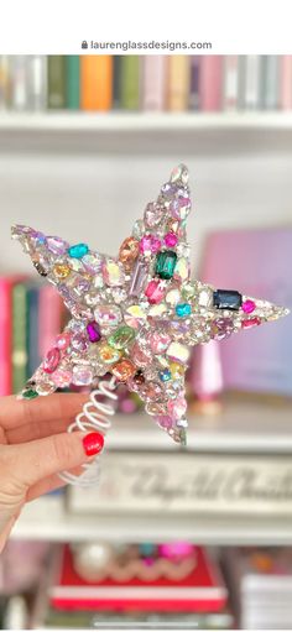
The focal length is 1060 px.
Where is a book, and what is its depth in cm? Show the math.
Location: (140, 591)
Endpoints: (48, 590), (227, 590)
Span in pixels = 227 - 48 = 179 px
Actual span ≈ 25.9 cm
Distance from the camera = focal length * actual span / span in pixels = 1060 * 25.9 / 179 = 153.4 cm
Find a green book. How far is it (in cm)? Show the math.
Location: (20, 337)
Endpoints: (17, 392), (20, 283)
Span in pixels = sqrt((20 - 17)^2 + (392 - 283)^2) = 109 px
Actual span ≈ 16.1 cm
Distance from the camera = focal length * actual span / span in pixels = 1060 * 16.1 / 109 = 156.6 cm
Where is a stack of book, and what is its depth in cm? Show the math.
Location: (131, 595)
Endpoints: (40, 595), (225, 595)
Span in pixels = 225 - 40 = 185 px
Actual span ≈ 27.0 cm
Distance from the camera = focal length * actual span / span in pixels = 1060 * 27.0 / 185 = 154.7 cm
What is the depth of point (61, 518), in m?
1.568
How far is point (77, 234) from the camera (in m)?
1.760
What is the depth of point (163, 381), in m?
1.149
